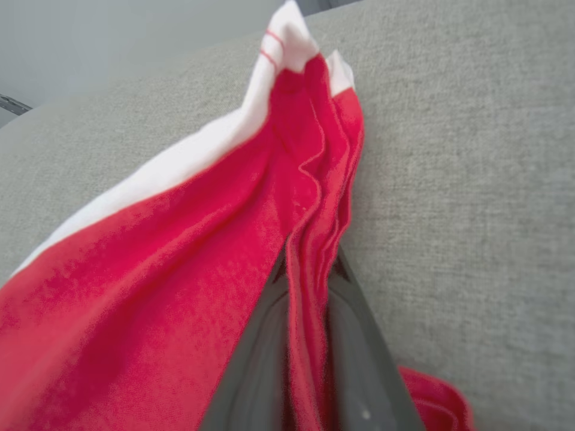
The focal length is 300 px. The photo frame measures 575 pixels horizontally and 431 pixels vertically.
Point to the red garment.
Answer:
(156,287)

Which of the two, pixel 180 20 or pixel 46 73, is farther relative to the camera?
pixel 46 73

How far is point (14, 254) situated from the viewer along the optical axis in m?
0.213

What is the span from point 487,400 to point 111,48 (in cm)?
76.8

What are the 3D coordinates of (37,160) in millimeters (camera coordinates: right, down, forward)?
(-219, -49, 260)

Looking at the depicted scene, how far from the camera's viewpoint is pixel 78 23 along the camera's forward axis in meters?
0.544

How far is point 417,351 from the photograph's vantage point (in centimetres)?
8.7

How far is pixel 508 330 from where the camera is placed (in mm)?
76

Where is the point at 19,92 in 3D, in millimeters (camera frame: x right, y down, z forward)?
(-759, -349, 828)

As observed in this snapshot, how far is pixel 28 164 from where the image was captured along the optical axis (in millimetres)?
268

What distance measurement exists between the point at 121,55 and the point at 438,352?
2.460 ft

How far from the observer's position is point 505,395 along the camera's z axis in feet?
0.239

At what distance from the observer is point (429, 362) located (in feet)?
0.277

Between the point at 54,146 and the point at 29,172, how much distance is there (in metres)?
0.036

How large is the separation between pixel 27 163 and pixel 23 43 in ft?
1.939

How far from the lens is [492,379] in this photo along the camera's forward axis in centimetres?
7.6
